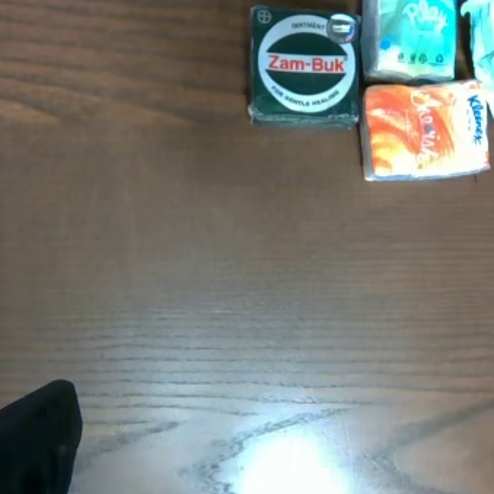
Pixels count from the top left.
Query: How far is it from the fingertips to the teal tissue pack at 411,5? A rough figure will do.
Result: 25 cm
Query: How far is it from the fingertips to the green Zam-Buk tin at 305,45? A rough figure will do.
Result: 23 cm
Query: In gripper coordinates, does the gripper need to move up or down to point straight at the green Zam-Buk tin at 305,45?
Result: up
